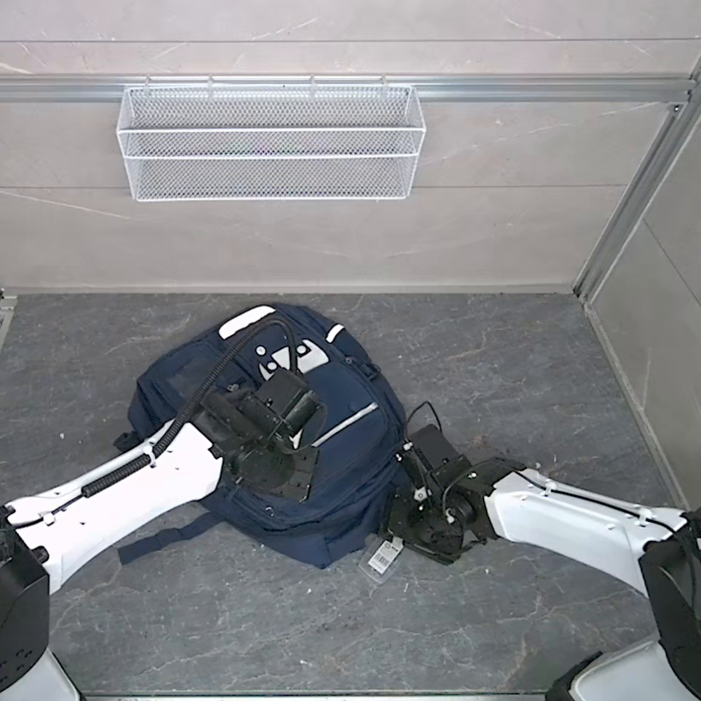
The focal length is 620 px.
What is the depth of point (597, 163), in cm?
105.6
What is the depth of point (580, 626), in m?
0.836
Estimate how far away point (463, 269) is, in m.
1.230
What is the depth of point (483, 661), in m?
0.811
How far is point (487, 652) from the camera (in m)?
0.818
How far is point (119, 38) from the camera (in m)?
0.891
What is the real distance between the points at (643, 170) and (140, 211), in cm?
86.9
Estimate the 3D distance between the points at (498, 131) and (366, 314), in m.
0.388
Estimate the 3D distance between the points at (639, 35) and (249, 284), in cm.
74.4
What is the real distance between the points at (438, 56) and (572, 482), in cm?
68.1
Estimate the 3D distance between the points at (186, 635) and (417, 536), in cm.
33.4
